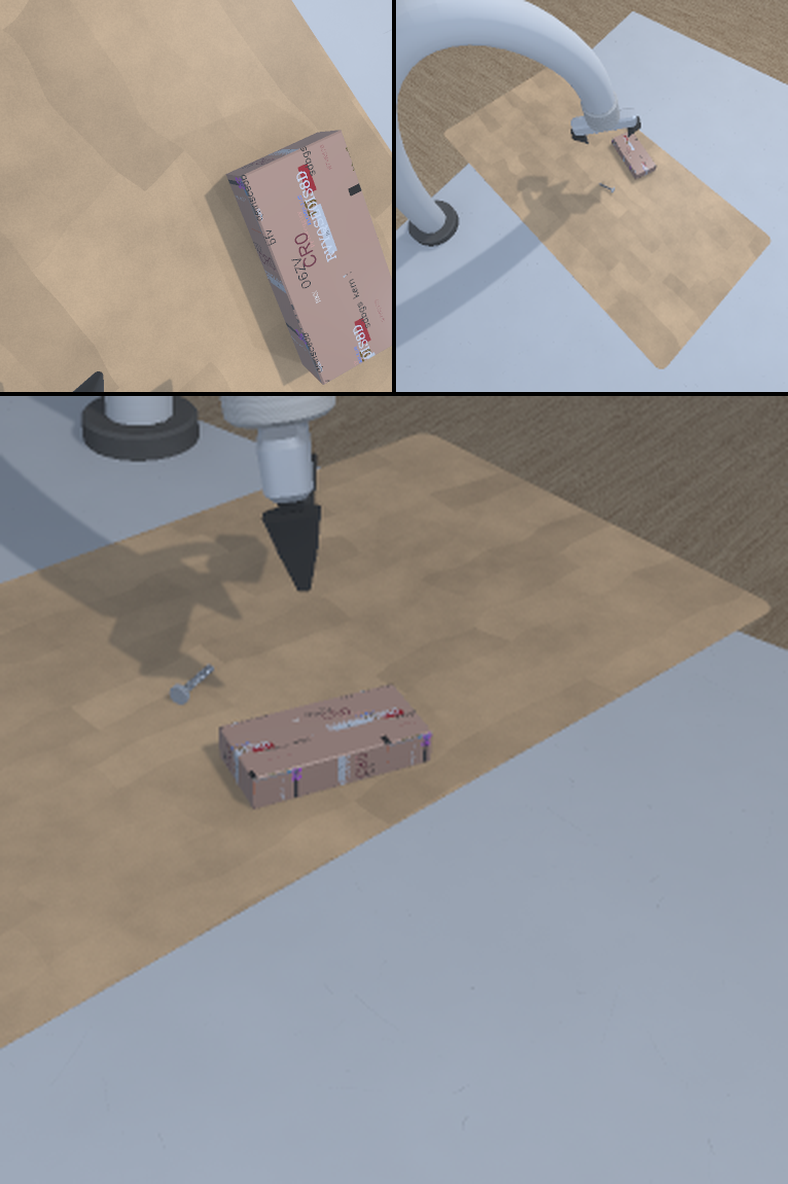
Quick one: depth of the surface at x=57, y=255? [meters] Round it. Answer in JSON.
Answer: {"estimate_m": 0.18}
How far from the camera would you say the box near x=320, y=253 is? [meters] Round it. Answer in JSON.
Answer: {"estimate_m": 0.19}
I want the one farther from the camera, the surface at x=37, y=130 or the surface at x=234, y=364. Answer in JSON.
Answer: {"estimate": "surface at x=234, y=364"}
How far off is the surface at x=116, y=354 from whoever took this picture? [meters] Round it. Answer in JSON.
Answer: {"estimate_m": 0.19}
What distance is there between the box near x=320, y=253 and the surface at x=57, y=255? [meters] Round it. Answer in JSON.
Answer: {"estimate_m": 0.12}
